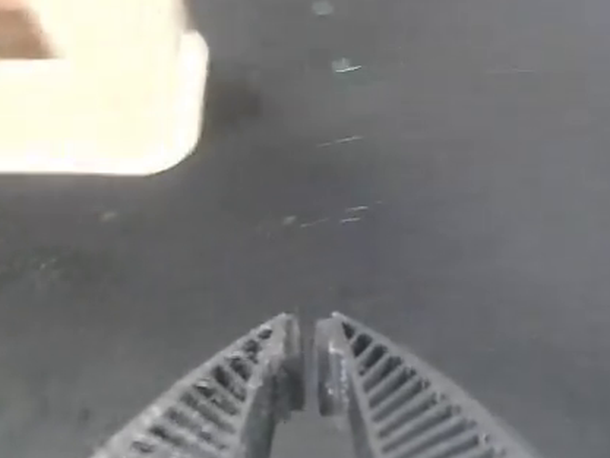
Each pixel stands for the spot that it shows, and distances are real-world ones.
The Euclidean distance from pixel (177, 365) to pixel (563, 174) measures 6.1 inches.
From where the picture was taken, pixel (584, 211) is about 9.2 inches away.
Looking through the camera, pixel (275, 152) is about 9.9 inches away.
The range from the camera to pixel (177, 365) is 8.5 inches.
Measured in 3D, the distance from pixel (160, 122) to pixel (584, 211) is 6.2 inches.
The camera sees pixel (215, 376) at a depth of 4.5 inches.
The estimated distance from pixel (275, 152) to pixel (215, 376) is 5.9 inches.
